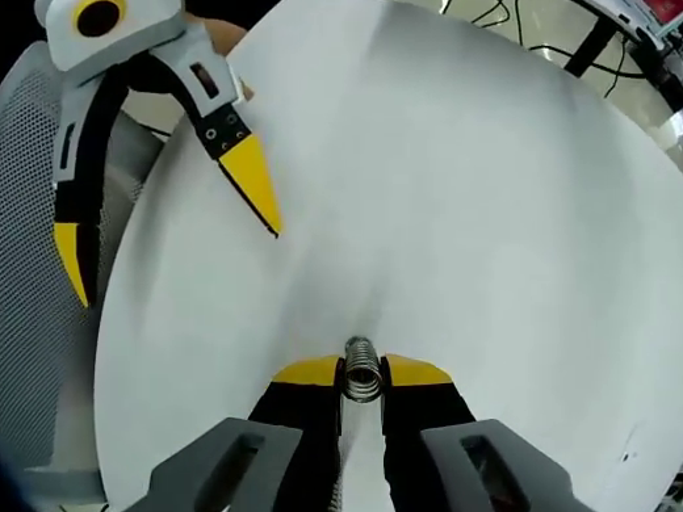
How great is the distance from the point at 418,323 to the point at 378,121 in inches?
5.82

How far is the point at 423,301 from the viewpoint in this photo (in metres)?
0.166

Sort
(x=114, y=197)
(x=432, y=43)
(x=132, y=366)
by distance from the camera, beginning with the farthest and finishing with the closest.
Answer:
1. (x=432, y=43)
2. (x=114, y=197)
3. (x=132, y=366)

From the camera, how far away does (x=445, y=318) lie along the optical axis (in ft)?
0.537

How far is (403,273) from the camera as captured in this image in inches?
6.67

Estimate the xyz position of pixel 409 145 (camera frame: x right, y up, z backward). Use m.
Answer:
(0.049, 0.081, -0.188)

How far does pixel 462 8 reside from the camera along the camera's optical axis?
104.0 cm

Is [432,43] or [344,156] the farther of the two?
[432,43]

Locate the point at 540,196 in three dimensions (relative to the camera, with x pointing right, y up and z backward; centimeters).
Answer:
(16.1, 4.6, -18.0)

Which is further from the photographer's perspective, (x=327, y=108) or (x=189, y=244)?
(x=327, y=108)

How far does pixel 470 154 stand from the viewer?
187mm

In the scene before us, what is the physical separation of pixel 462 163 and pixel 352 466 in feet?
0.746

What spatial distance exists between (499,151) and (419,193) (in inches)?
3.38

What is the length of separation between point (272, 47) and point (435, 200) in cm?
21.7

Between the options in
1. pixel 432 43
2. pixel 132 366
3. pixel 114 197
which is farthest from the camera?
pixel 432 43

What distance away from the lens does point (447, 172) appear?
0.183 m

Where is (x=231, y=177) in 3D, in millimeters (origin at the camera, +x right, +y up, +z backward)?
(-51, 35, -118)

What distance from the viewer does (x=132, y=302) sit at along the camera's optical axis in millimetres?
166

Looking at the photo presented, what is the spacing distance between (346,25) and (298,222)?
8.93 inches

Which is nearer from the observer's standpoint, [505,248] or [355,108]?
[505,248]

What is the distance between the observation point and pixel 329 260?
17.2cm

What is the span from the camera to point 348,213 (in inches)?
6.99

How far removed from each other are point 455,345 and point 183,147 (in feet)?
0.825
